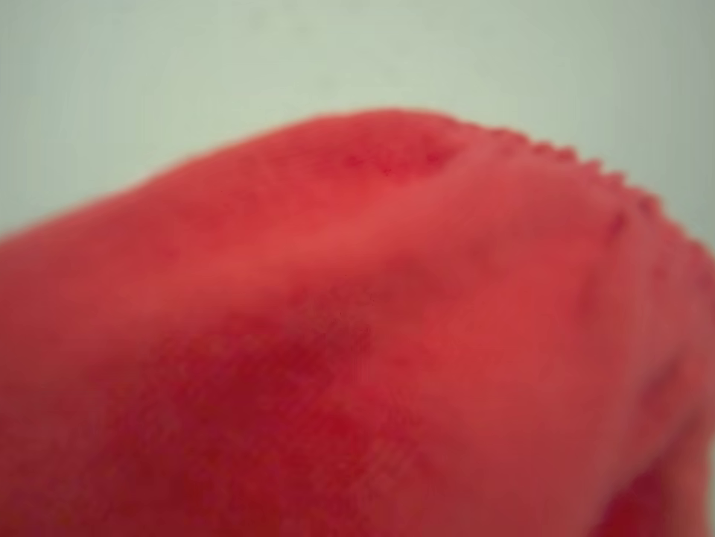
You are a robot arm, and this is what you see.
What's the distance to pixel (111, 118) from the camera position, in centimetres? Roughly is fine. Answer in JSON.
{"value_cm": 52}

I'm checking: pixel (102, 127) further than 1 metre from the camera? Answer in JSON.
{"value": false}

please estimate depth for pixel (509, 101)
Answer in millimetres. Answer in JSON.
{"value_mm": 471}

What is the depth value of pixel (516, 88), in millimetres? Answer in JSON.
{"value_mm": 466}

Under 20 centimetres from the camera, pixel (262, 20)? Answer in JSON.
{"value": false}

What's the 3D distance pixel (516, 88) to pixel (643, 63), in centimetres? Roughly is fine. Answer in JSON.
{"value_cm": 14}

